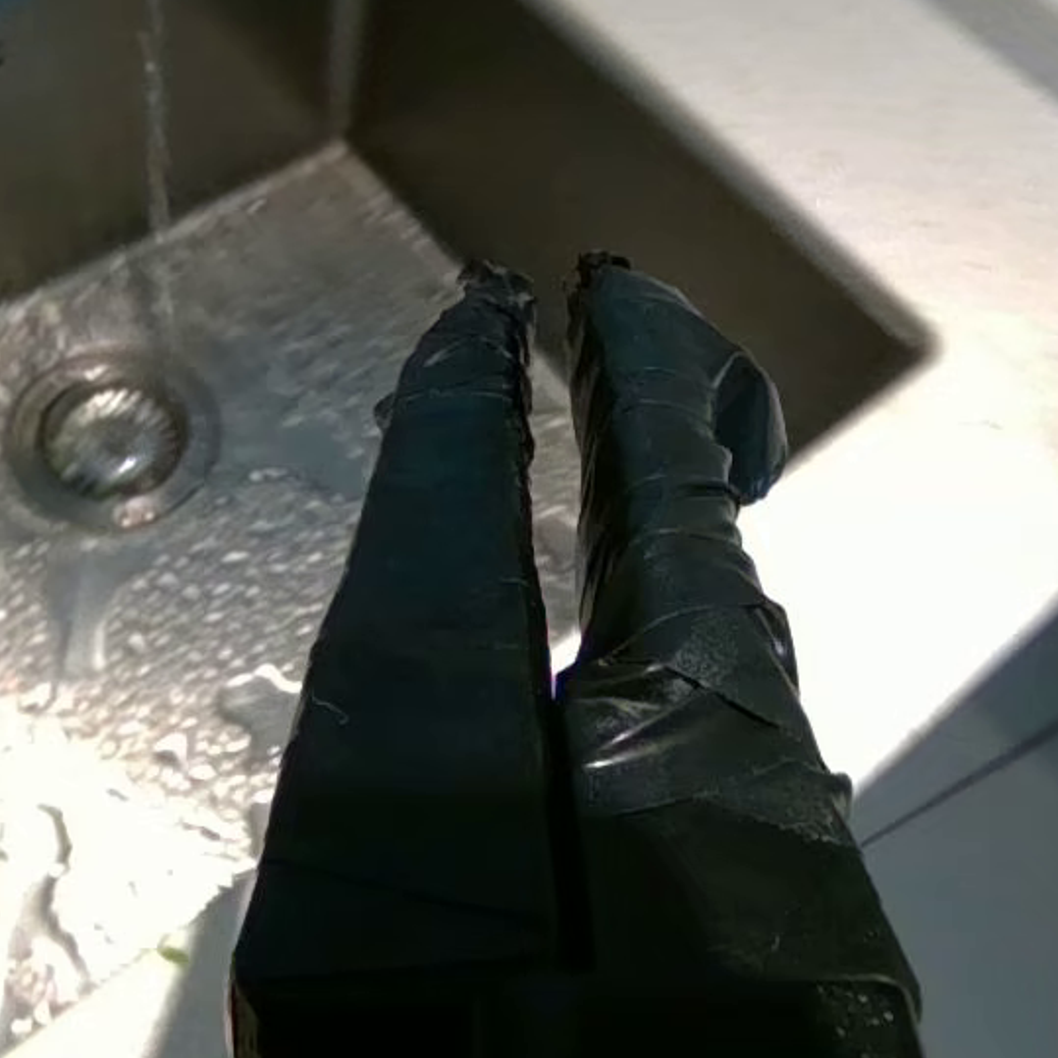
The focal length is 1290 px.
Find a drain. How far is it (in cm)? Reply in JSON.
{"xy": [108, 417], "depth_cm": 71.0}
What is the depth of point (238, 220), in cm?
78.5
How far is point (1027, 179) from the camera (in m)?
0.581
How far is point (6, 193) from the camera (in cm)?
67.3
